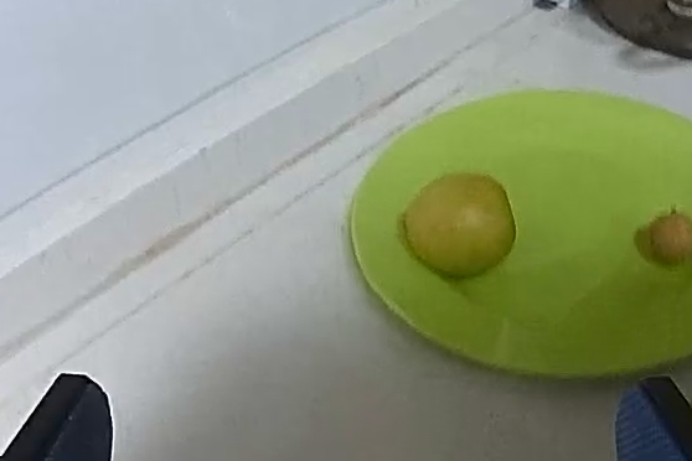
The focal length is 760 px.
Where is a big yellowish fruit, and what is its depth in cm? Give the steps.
Position in the image: (458, 227)
Endpoints: (402, 226), (515, 226)
Apparent size = 515 - 402 = 113 px
Actual size ≈ 5.3 cm
Distance from the camera = focal length × actual size / apparent size = 760 × 5.3 / 113 = 35.6 cm
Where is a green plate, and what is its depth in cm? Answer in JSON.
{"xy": [589, 165], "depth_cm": 43.4}
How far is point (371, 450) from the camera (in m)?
0.305
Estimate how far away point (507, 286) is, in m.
0.365
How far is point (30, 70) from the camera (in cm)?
34.3
